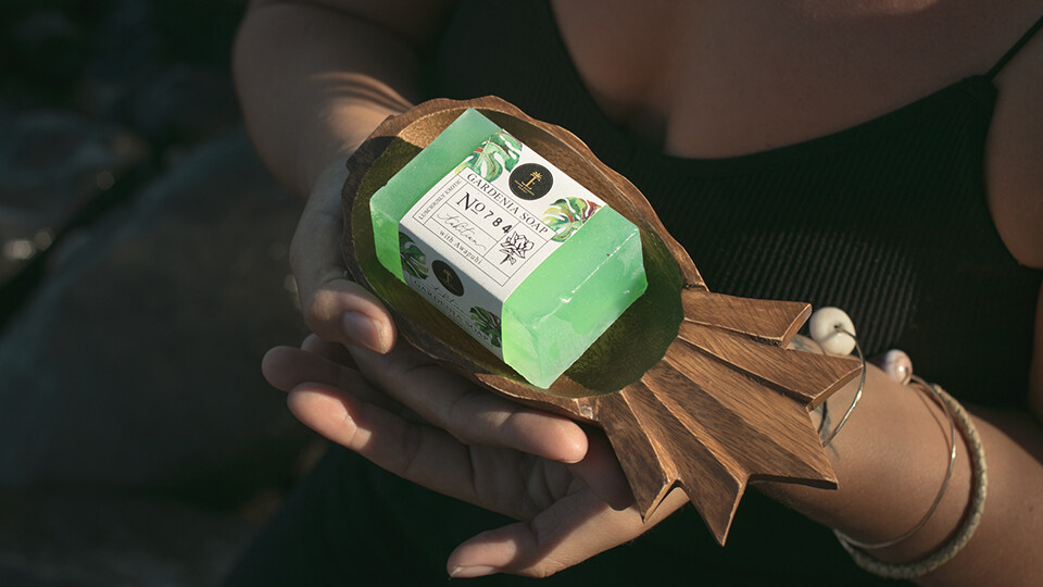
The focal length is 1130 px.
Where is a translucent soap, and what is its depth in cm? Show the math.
Pixel: (507, 247)
Edges: (403, 169), (610, 325)
Span in pixels = sqrt((610 - 403)^2 + (325 - 169)^2) = 259 px
True span ≈ 8.4 cm
Depth = focal length * true span / span in pixels = 1130 * 8.4 / 259 = 36.6 cm
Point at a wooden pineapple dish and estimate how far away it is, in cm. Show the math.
Pixel: (651, 362)
Edges: (355, 153), (833, 484)
Span in pixels = sqrt((833 - 355)^2 + (484 - 153)^2) = 581 px
True span ≈ 18.6 cm
Depth = focal length * true span / span in pixels = 1130 * 18.6 / 581 = 36.2 cm
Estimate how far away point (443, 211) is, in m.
0.368
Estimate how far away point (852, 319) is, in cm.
40.5
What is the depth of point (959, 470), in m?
0.390
